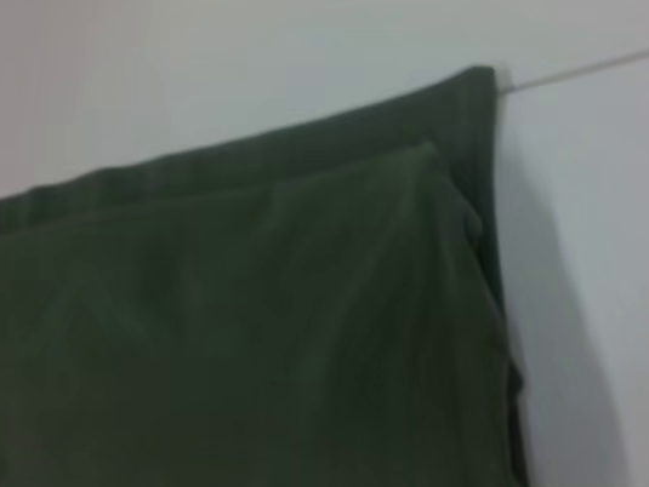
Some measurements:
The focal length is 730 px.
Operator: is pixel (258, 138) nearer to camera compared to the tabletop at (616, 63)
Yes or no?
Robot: No.
